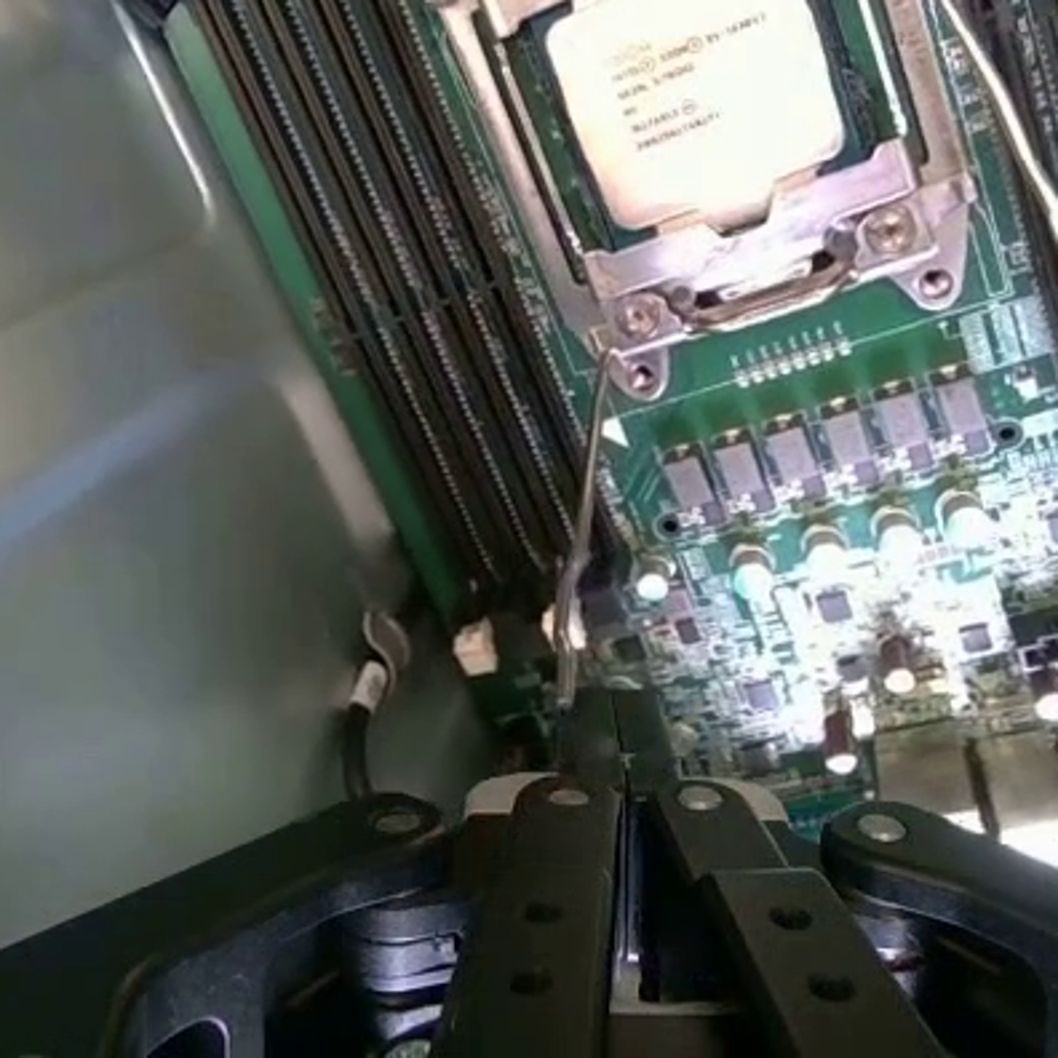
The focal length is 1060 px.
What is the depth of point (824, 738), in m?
0.226
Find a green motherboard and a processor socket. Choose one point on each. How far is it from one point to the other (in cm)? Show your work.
Green motherboard: at (968, 495), depth ~ 20.0 cm
Processor socket: at (695, 49), depth ~ 17.5 cm
Gap in the image plane ~ 9.4 cm
Depth gap = 20.0 - 17.5 = 2.5 cm
Distance = sqrt(gap in the image plane**2 + depth gap**2) = sqrt(9.4**2 + 2.5**2) = 9.7 cm
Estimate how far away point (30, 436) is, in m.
0.148
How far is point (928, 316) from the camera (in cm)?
19.1
